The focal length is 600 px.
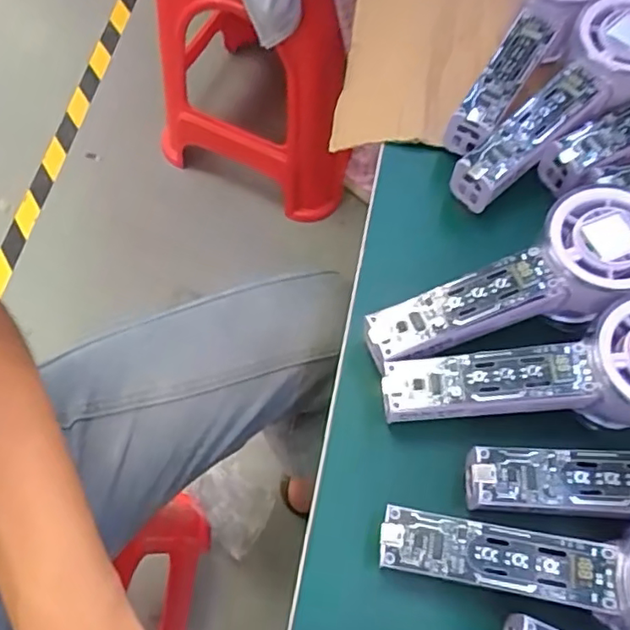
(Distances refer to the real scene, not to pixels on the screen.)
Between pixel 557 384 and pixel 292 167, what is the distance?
937mm

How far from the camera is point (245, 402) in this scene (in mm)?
518

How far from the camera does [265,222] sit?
1.328 m

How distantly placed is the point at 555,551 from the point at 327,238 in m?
1.083

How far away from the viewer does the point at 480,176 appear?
1.112ft

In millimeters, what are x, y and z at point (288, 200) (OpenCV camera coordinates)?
(-56, -236, 1242)

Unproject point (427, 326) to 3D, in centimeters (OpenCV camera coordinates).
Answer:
(5.4, 0.6, 29.3)

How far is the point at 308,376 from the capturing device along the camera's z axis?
1.801 ft

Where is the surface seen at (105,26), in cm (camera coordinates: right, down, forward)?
(-55.7, -76.4, 156.5)

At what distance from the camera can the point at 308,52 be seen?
970 mm

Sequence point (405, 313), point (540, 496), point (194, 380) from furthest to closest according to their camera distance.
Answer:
point (194, 380) → point (405, 313) → point (540, 496)

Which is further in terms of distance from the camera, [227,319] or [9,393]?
[227,319]

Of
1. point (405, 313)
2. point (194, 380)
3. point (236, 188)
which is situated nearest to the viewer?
point (405, 313)

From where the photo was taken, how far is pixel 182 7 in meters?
0.994

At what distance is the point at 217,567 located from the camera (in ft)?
3.111

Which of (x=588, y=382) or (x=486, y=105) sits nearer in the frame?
(x=588, y=382)

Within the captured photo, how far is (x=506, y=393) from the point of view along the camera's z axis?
278 mm

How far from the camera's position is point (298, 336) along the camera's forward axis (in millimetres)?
542

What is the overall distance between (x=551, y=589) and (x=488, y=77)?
0.272 meters

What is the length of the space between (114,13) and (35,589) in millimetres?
1630

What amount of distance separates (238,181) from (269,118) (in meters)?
0.216

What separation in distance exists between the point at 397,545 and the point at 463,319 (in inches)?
4.30

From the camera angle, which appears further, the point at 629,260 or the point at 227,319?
the point at 227,319
